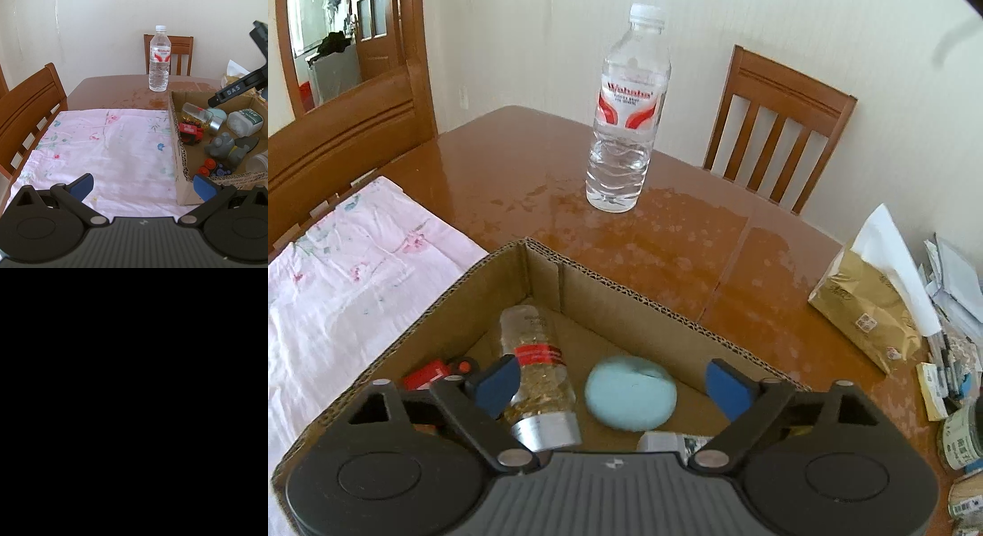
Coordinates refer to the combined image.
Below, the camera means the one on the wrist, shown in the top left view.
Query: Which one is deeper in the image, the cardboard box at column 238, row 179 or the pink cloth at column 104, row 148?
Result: The pink cloth sits farther back.
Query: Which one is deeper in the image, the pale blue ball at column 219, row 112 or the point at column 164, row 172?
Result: The pale blue ball at column 219, row 112 sits farther back.
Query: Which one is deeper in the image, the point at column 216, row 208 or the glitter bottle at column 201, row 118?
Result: The glitter bottle at column 201, row 118 sits farther back.
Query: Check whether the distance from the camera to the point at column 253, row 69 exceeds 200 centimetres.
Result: no
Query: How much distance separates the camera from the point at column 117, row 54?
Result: I'd estimate 1154 millimetres.
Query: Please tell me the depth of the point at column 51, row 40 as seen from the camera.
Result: Somewhere near 1052 millimetres.
